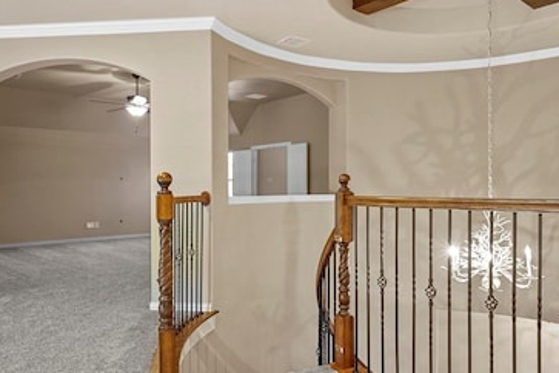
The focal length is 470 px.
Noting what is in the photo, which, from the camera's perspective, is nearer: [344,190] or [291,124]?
[344,190]

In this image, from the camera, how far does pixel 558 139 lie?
544 cm

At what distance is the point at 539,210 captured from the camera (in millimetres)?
2005

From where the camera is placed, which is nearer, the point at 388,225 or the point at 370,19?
the point at 370,19

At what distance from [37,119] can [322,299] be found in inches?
270

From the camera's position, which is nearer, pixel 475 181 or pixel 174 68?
pixel 174 68

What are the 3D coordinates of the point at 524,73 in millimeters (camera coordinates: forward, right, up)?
(5679, 2922, 1355)

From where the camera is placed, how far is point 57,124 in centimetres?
891

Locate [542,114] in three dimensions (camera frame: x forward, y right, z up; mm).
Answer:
(5553, 3068, 837)

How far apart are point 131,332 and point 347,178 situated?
2067 millimetres

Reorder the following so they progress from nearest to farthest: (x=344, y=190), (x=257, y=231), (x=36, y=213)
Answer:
(x=344, y=190)
(x=257, y=231)
(x=36, y=213)

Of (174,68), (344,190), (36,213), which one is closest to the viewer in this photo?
(344,190)

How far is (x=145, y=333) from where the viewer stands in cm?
355

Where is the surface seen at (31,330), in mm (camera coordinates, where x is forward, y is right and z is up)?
(3597, -1937, -1122)

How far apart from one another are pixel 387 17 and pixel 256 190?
19.2 ft

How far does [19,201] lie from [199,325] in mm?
6184

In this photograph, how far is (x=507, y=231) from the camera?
18.3 ft

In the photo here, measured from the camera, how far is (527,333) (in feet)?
21.1

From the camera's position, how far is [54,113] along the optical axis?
8.82 m

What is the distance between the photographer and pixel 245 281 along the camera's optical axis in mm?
4977

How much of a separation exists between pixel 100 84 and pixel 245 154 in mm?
3500

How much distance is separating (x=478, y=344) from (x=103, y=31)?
6148 millimetres

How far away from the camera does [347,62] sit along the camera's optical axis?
19.6ft
